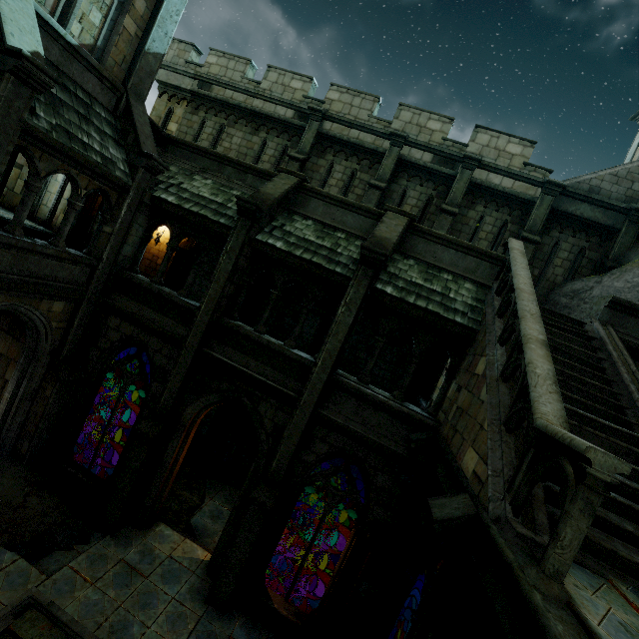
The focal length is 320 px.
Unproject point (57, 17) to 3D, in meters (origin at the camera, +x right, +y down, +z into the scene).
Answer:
(-5.84, -6.73, 7.12)

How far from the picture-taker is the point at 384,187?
12.0 m

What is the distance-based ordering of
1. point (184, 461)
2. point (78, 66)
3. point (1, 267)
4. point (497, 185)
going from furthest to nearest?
point (184, 461) > point (497, 185) > point (78, 66) > point (1, 267)

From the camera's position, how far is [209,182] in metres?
10.0

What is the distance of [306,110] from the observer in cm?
1316

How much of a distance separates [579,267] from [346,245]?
28.3 feet

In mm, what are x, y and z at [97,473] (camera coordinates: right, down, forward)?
(-6600, 4583, 9492)

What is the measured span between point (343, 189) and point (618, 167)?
9.71 m

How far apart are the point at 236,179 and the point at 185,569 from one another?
11352mm

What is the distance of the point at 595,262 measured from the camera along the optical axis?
11148 millimetres

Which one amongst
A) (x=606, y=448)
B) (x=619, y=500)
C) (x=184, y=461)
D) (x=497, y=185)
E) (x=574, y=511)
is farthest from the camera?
(x=184, y=461)

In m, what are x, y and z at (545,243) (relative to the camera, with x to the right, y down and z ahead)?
(8.12, -2.74, 11.48)

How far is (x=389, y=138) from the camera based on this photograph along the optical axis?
40.9 feet

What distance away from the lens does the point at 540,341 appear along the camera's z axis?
4.99m

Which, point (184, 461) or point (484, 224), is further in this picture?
point (184, 461)

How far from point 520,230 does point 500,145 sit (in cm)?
326

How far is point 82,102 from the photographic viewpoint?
781 cm

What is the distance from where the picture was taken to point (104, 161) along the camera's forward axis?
8008 millimetres

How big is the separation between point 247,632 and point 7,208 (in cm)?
1925

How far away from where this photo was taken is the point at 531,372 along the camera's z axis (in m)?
4.36

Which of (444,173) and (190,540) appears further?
(444,173)

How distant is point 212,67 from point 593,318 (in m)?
17.3
